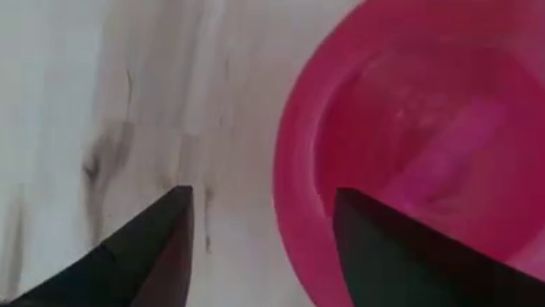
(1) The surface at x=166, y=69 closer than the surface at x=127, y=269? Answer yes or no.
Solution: no
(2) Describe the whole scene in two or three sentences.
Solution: A blurry view from above shows a pale wooden surface with darker knots and grain marks. A reddish-pink bowl with a pink object inside sits on the right, partly cut off by the edge of the photo. Two dark gripper fingers reach in from the bottom.
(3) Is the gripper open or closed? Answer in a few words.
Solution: It is open.
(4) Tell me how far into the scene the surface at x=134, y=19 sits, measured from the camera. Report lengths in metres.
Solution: 0.164 meters
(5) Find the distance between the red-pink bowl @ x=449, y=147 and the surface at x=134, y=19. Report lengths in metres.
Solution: 0.120 meters
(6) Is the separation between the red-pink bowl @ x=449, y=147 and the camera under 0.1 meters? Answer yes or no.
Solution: no
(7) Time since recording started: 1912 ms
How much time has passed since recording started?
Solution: 1912 ms have passed since recording started.
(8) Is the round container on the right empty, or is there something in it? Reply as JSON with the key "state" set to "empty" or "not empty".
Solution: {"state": "not empty"}
